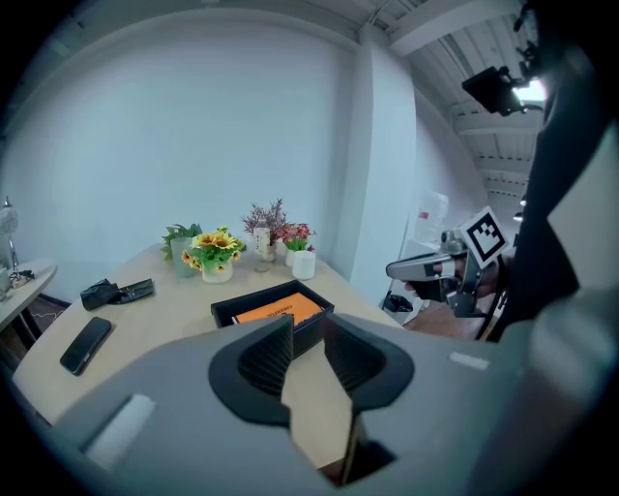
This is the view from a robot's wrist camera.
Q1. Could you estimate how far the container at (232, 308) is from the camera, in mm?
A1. 253 millimetres.

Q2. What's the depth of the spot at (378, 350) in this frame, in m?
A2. 0.056 metres, roughly.

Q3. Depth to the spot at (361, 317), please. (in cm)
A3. About 37.0 centimetres from the camera.

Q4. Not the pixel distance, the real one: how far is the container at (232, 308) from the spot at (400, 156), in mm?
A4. Best guess: 1388 millimetres.

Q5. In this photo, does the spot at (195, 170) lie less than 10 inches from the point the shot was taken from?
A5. nope

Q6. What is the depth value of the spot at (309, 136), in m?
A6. Maybe 0.898 metres.

